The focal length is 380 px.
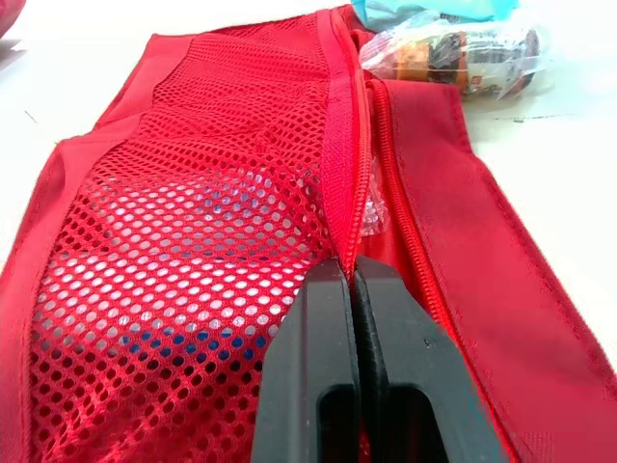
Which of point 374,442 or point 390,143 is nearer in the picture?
point 374,442

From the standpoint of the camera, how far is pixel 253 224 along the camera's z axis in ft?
0.373

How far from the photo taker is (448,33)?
172 millimetres

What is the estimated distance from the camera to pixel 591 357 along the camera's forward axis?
90 mm

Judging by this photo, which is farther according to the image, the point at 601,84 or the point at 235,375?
the point at 601,84

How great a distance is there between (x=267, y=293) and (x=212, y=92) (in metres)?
0.131

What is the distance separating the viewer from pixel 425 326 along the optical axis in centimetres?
6.7

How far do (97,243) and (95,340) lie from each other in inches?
1.42

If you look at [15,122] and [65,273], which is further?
[15,122]

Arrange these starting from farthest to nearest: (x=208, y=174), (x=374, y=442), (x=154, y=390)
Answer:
1. (x=208, y=174)
2. (x=154, y=390)
3. (x=374, y=442)

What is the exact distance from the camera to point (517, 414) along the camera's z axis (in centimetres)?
8.2

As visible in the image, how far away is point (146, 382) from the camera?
8.7 centimetres

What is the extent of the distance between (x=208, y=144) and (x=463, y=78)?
0.120 meters

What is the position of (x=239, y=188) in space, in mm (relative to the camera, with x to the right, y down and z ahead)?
(-23, -15, 123)

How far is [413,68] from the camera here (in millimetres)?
176

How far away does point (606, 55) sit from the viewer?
188mm

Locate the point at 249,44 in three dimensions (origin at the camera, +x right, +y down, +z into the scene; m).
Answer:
(-0.036, -0.111, 0.219)

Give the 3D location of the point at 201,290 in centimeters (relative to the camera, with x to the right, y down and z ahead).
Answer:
(-2.8, 1.5, 9.8)

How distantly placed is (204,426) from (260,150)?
0.091 meters

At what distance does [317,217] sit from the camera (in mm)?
110

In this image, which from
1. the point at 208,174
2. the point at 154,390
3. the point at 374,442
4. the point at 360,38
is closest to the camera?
the point at 374,442

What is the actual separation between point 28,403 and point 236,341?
0.053 m

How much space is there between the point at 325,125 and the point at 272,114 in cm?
3.3
